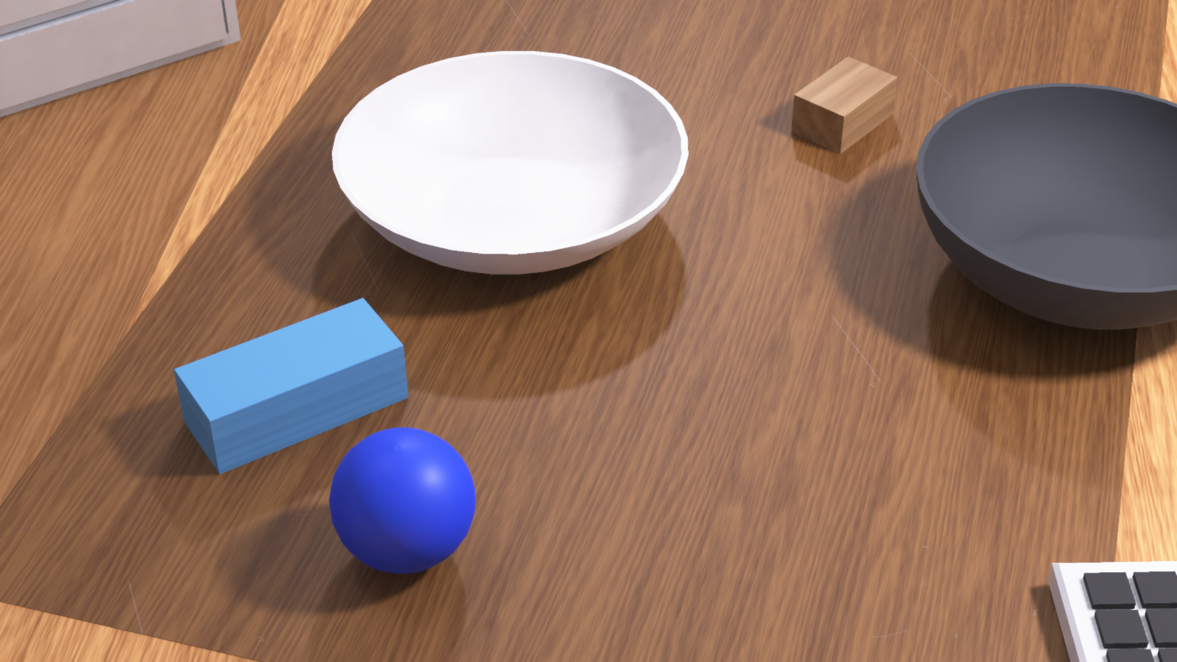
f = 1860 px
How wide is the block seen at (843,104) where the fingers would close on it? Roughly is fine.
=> About 38mm, judging by the image.
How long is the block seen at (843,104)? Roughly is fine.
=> Around 56mm, longest side.
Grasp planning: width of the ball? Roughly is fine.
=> I'd say 55mm.
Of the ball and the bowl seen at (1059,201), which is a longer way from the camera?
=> The bowl, I'd say.
